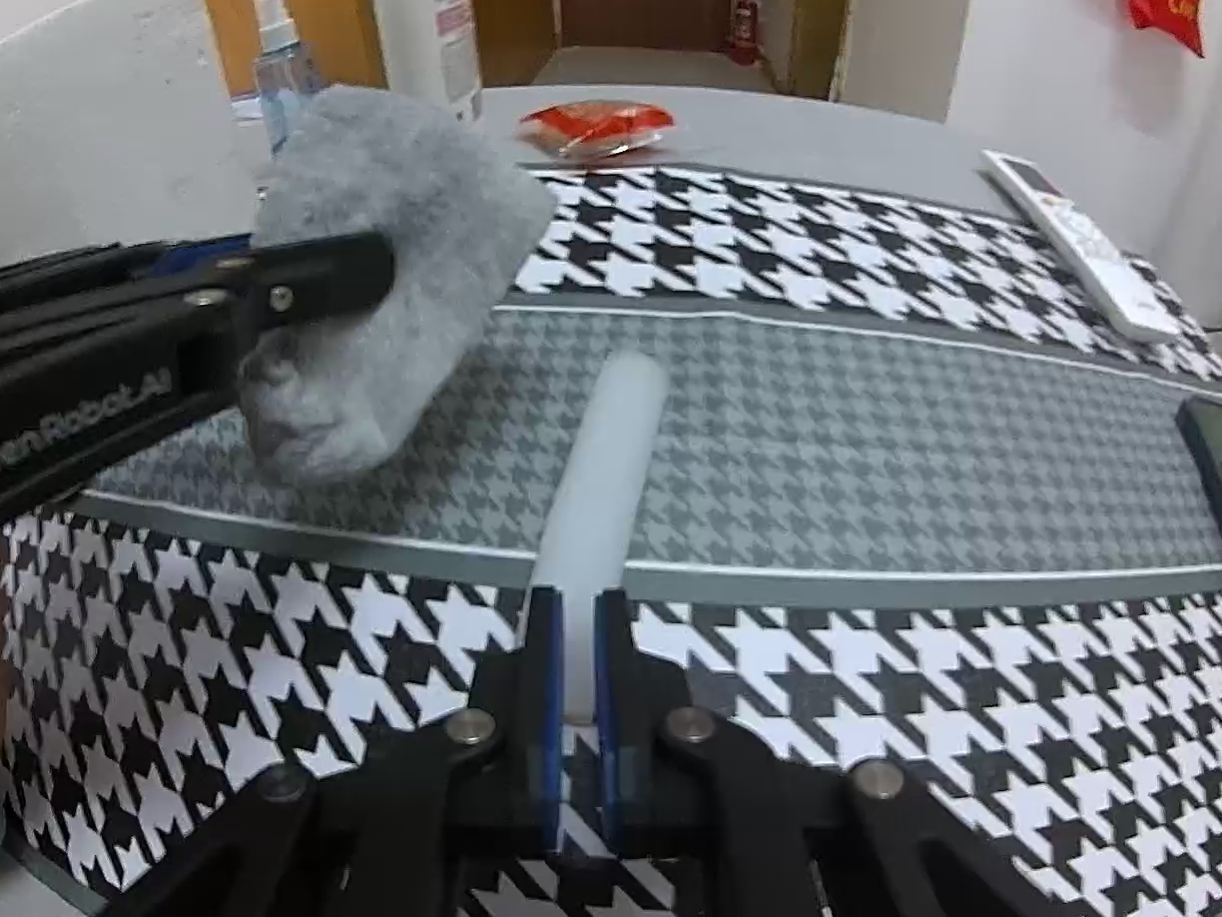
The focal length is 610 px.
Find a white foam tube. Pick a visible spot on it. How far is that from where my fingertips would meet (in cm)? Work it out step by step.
Where the fingertips would meet: pixel (581, 617), depth ≈ 12.9 cm
White foam tube: pixel (588, 527), depth ≈ 15.1 cm
Ahead = object depth - fingertip depth = 15.1 - 12.9 = 2.2 cm
Right of the fingertips ≈ 0.2 cm
Down from the fingertips ≈ -1.7 cm
Distance = sqrt(ahead^2 + right^2 + down^2) = sqrt(2.2^2 + 0.2^2 + (-1.7)^2) = 2.8 cm
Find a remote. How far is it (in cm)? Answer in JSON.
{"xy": [1032, 190], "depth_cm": 27.4}
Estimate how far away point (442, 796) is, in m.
0.066
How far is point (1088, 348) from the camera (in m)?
0.206
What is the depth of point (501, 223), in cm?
14.7
